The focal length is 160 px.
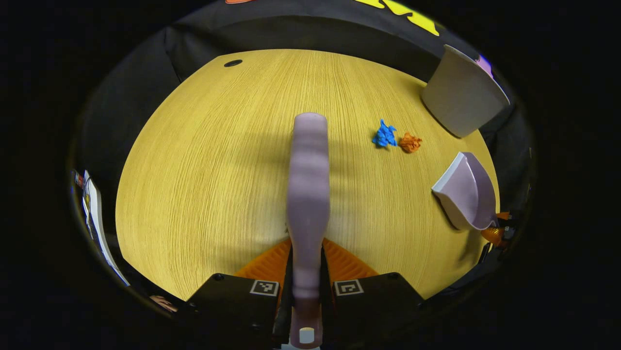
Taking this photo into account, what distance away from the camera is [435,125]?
246 mm

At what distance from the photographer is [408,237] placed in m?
0.155

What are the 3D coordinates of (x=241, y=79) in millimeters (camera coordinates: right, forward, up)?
(-136, 230, 221)

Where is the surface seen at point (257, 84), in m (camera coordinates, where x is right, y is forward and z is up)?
(-0.094, 0.223, 0.189)

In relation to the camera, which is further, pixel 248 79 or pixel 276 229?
pixel 248 79

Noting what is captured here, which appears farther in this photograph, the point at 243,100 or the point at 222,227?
the point at 243,100

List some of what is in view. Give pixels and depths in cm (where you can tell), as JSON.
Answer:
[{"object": "orange paper scrap", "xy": [410, 142], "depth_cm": 18.7}, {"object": "blue paper scrap", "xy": [384, 134], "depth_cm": 17.9}, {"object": "small broom", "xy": [308, 195]}]

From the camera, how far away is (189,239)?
0.132 meters

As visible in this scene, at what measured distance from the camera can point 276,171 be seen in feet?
0.563

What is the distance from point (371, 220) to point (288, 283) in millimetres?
121

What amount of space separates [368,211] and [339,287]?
4.45 inches

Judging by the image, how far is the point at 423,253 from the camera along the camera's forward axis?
14.7cm

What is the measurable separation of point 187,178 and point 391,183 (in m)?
0.266

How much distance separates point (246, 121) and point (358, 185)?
17.8cm

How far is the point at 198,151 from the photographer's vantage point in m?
0.171

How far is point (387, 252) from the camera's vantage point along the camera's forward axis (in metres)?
0.148

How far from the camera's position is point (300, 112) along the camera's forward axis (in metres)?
0.203
